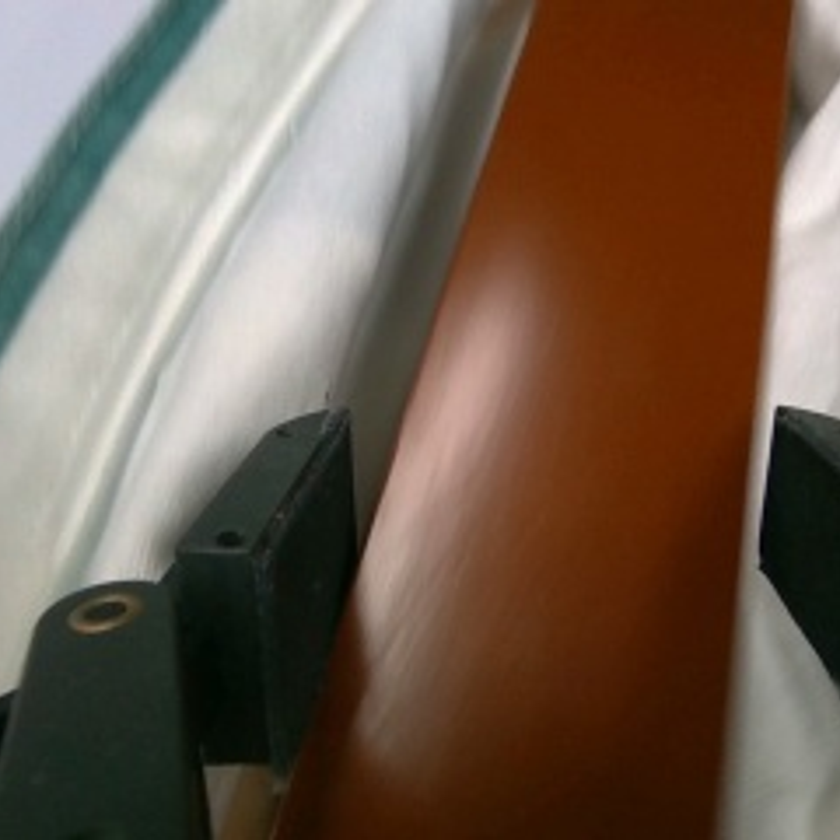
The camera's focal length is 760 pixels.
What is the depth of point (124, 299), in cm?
17.8
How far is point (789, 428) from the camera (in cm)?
9.2
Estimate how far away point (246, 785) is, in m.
0.08
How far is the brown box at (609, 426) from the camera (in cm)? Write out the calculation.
Physical span ≈ 4.1 cm
Edge pixels: (410, 407), (748, 440)
Span in the image = √((748 - 410)² + (440 - 407)²) = 340 px
Depth = focal length × physical span / span in the image = 760 × 4.1 / 340 = 9.2 cm
